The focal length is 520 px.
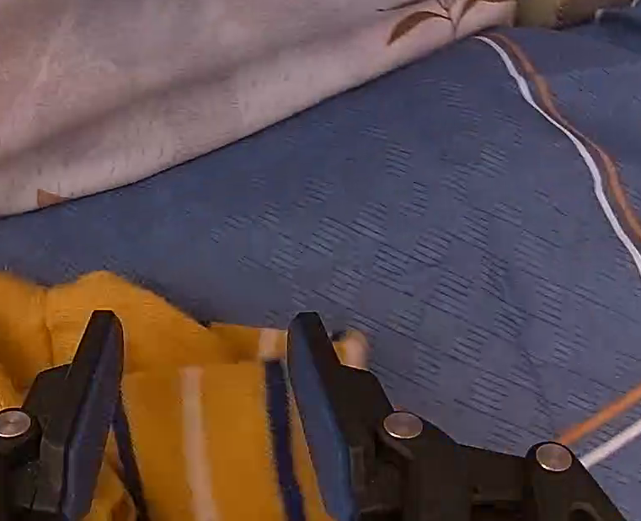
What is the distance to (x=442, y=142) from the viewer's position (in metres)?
0.156

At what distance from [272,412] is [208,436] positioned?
0.052ft

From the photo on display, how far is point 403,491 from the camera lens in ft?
0.234

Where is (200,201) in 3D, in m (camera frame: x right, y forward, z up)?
(-0.038, 0.161, 0.019)

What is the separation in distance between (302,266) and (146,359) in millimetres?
51

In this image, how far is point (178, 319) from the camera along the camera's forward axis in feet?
0.445

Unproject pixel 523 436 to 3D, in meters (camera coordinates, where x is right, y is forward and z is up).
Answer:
(0.054, 0.123, -0.046)

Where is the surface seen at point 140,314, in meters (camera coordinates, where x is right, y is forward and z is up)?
(-0.048, 0.135, -0.016)

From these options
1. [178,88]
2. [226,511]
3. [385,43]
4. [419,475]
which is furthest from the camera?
[385,43]

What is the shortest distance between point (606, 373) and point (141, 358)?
124 millimetres

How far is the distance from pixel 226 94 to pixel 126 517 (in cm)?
11.7

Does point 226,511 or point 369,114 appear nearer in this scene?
point 226,511

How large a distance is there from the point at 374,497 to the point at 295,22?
113mm

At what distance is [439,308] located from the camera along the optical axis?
0.457 ft

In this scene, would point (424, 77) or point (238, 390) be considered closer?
point (238, 390)

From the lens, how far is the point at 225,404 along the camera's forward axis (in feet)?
0.394

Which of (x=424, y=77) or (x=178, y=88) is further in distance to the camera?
(x=424, y=77)

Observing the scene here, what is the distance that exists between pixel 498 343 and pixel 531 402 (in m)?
0.019

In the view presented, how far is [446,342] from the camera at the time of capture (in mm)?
136

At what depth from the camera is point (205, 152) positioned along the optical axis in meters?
0.165

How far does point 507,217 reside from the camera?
5.64 inches

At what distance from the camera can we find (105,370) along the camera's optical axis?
0.091 meters

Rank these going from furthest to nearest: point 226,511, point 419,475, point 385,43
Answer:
point 385,43
point 226,511
point 419,475
